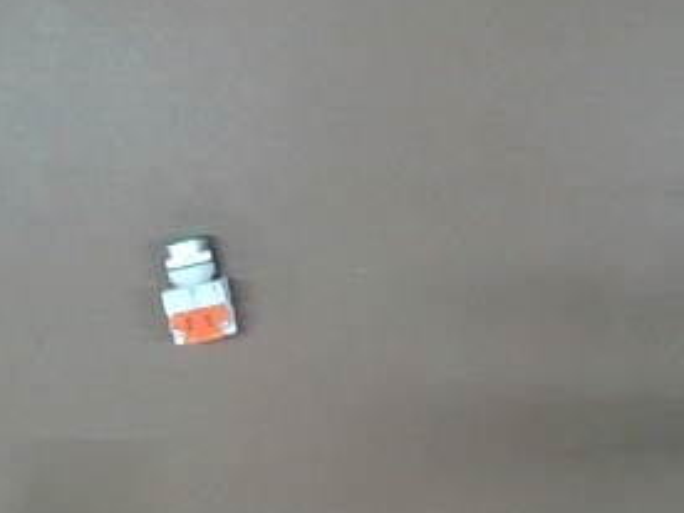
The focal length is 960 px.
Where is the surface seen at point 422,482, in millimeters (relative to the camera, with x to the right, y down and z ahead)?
(52, 145, 612)

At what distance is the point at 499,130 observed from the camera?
0.59 meters

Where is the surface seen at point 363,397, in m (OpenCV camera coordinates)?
(0.014, 0.090, 0.607)

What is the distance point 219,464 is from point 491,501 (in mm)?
176

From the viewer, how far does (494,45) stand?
0.59 m

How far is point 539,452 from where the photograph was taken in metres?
0.61

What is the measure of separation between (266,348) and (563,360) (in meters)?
0.19

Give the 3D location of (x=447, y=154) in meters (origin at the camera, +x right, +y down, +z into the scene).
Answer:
(0.066, -0.063, 0.594)

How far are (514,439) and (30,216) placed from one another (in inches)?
13.06

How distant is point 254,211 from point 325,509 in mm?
195

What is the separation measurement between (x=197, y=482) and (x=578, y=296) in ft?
0.88

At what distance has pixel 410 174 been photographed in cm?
59.5

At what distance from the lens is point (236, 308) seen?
1.976 ft

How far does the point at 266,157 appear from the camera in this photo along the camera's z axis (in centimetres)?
59.4

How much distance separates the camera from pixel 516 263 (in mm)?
600

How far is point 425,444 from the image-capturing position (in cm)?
61.0

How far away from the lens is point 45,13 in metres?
0.58

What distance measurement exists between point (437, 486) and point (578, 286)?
0.515ft
